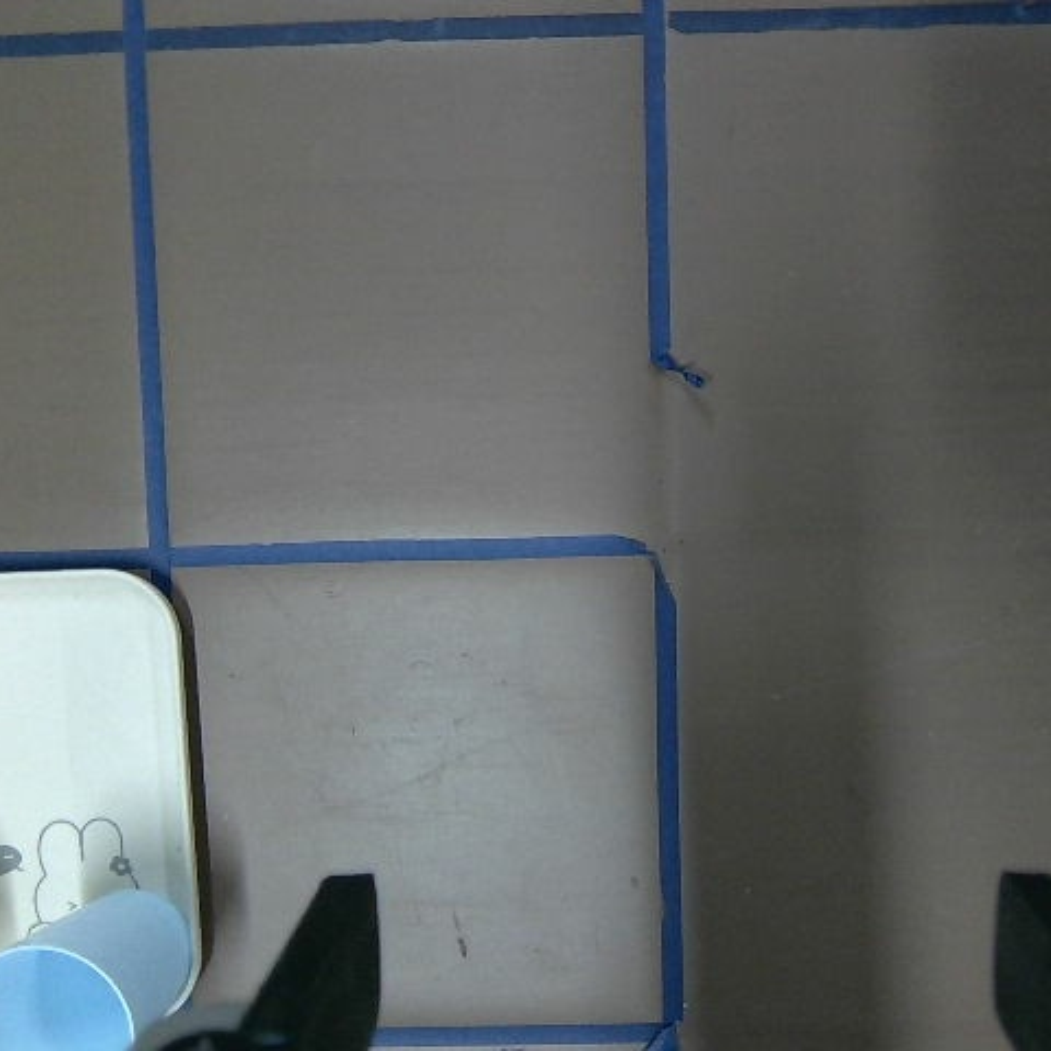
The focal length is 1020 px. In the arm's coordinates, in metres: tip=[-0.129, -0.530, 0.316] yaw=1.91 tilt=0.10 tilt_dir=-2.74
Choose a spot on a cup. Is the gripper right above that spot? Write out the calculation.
Cup: pixel (79, 1006)
Where the gripper would land: (655, 640)
Error right in the image: about -0.273 m
Error up in the image: about -0.166 m
Image right, in the arm's axes = (cos(yaw), sin(yaw)) = (cos(1.91), sin(1.91)) = (-0.333, 0.943)
Image up, in the arm's axes = (-sin(yaw), cos(yaw)) = (-0.943, -0.333)
Move = error right * image right + error up * image up = -0.273 * (-0.333, 0.943) + (-0.166) * (-0.943, -0.333) = (0.247, -0.202) m
Target = tip + move = (-0.129, -0.530) + (0.247, -0.202) = (0.118, -0.732) m
Distance to move = sqrt(0.247^2 + (-0.202)^2) = 0.319 m
Lined up (within 0.02 m)? 0.319 >= 0.02, so no
